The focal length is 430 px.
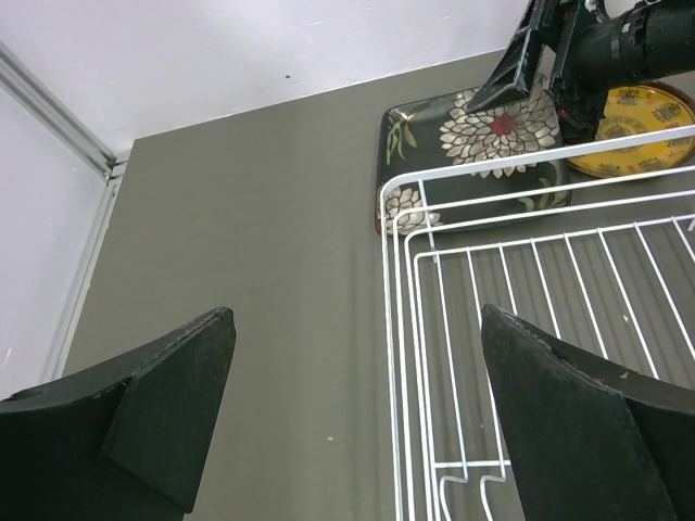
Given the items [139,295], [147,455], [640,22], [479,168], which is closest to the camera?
[147,455]

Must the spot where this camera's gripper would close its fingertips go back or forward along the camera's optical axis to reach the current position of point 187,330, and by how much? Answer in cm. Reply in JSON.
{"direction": "back", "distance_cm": 3.1}

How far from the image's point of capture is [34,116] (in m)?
0.599

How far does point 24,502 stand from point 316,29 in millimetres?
594

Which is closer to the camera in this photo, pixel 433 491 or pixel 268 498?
pixel 433 491

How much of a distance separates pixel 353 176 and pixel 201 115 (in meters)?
0.294

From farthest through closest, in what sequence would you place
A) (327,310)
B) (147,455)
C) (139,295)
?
(139,295)
(327,310)
(147,455)

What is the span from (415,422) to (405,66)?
478 mm

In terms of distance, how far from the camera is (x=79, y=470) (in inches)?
2.70

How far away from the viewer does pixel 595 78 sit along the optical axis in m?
0.354

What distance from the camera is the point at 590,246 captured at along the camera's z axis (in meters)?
0.402

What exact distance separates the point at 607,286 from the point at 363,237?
0.794 feet

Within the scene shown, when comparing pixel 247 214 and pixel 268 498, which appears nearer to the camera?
pixel 268 498

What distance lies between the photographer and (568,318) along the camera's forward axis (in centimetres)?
37.2

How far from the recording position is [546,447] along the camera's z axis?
0.097 m

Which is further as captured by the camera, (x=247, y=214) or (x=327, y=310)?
(x=247, y=214)

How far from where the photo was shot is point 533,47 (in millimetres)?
372

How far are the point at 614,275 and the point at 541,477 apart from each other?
13.58 inches

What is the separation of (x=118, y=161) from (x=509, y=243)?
0.636 m

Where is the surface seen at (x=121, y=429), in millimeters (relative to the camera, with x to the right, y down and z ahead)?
(-44, 32, 80)

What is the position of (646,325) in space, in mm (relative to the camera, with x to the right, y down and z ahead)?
(248, 54, 354)

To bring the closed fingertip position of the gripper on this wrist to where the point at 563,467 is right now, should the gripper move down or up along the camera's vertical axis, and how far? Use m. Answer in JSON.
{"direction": "down", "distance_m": 0.025}

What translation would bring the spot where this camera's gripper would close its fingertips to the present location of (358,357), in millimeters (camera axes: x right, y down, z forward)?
(5, 72, 252)

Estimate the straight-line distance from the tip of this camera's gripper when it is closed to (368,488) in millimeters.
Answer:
254

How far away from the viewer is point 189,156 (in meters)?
0.626

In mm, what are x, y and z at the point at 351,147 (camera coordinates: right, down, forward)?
(-2, -148, 551)

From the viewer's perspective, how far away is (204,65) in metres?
0.586
